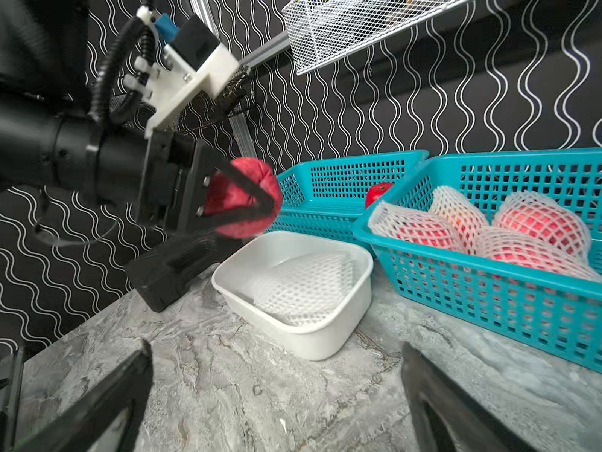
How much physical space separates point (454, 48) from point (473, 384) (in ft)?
1.530

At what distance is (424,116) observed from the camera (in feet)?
1.694

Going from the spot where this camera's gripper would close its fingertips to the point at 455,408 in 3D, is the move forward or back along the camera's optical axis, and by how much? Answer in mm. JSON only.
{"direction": "back", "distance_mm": 20}

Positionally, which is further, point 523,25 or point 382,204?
point 523,25

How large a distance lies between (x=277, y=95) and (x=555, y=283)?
69.1cm

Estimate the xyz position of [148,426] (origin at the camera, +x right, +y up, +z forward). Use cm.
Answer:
(-18.3, -22.3, 29.0)

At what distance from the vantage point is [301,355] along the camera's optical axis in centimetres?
30.4

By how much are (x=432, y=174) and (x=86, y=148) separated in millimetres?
467

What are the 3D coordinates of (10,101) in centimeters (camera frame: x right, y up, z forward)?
(-19.8, 7.9, 15.2)

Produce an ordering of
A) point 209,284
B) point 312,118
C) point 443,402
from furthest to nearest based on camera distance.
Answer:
point 312,118 → point 209,284 → point 443,402

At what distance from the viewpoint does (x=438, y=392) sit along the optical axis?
0.269ft

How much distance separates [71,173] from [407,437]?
0.337m

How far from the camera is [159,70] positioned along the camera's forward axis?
0.609 ft

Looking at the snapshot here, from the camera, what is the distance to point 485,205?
1.420 ft

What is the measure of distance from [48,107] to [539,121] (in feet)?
1.994

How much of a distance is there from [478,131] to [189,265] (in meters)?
0.606

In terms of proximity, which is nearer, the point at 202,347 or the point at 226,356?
the point at 226,356

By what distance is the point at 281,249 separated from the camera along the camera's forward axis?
52.5 cm

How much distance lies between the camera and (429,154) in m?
0.541

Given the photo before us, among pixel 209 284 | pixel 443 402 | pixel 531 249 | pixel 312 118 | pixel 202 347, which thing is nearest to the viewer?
pixel 443 402

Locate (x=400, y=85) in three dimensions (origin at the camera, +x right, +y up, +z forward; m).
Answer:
(0.195, 0.261, 0.517)

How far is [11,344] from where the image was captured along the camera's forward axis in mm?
478

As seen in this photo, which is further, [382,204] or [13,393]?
[13,393]

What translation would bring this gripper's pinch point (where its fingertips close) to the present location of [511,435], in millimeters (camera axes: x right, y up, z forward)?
(58, 3, -30)

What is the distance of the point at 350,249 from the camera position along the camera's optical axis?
384 millimetres

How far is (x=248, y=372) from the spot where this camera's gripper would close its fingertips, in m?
0.264

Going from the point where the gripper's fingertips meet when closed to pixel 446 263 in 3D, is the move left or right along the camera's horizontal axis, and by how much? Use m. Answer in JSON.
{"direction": "right", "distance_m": 0.149}
